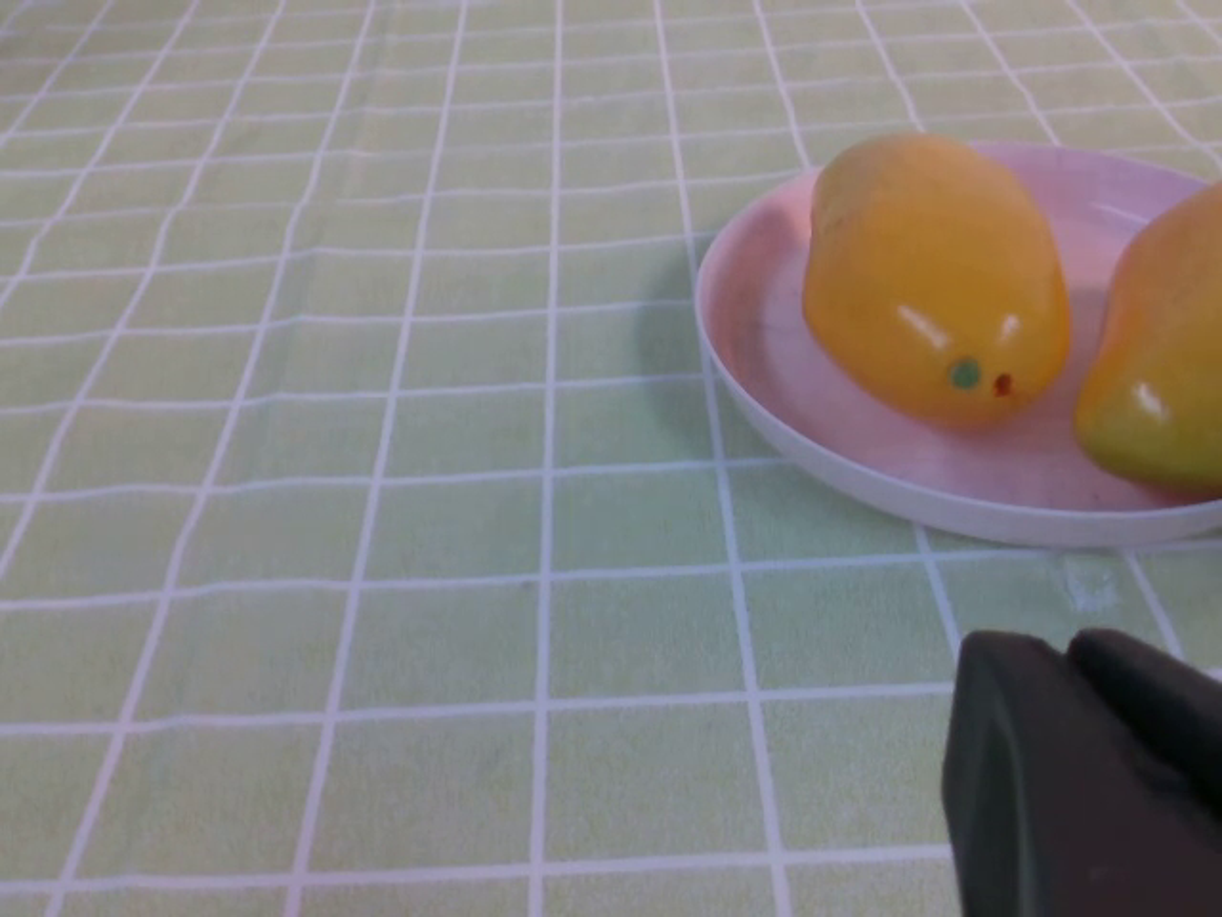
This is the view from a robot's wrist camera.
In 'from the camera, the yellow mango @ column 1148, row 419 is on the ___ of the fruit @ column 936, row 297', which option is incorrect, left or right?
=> left
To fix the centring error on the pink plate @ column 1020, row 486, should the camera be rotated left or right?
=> right
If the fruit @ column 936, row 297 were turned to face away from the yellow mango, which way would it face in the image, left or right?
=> left
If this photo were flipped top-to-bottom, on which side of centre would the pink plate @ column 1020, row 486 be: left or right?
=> right
